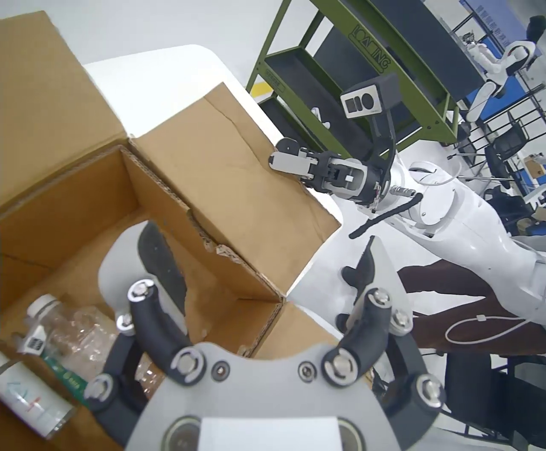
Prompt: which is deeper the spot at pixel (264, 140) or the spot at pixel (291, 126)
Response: The spot at pixel (291, 126) is further away.

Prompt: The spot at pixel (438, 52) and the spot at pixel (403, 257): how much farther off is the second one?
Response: 29.5 inches.

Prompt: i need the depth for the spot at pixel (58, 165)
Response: It's roughly 6.5 inches from the lens.

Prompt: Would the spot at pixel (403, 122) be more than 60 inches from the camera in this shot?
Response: No.

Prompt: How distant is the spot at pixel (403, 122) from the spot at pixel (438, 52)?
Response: My estimate is 12.6 inches.

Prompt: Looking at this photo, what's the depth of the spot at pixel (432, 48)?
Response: I'd say 32.5 inches.

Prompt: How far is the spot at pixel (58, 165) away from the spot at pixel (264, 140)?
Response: Around 8.2 inches, point to point.

